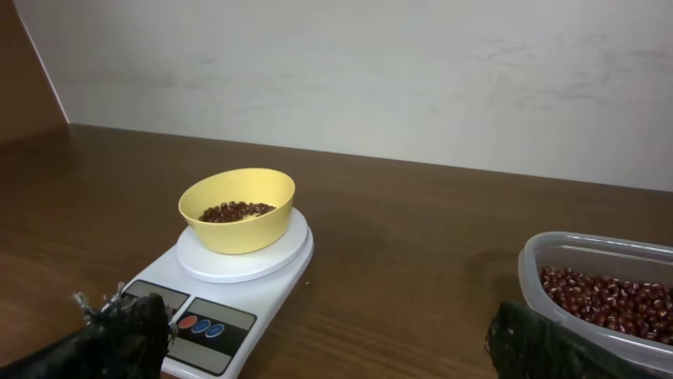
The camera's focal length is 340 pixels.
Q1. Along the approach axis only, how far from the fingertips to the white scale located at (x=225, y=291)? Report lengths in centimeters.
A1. 17.8cm

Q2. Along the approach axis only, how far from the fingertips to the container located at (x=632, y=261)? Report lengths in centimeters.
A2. 16.0cm

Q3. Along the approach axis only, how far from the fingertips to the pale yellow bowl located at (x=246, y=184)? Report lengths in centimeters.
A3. 30.0cm

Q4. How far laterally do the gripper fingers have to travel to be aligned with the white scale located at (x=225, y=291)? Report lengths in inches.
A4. 4.0in to the left

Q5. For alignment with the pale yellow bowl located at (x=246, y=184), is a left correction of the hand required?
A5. Yes

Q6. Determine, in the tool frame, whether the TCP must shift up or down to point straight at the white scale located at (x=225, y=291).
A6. Down

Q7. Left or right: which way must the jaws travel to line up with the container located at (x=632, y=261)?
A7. Right

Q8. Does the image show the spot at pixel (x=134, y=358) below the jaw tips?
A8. Yes

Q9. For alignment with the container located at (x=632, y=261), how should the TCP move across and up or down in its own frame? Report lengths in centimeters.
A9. 24.7cm to the right; 10.0cm down

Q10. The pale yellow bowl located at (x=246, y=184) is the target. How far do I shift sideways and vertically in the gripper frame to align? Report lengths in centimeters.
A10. 10.6cm to the left; 9.4cm down

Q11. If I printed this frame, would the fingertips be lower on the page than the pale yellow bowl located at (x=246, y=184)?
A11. Yes

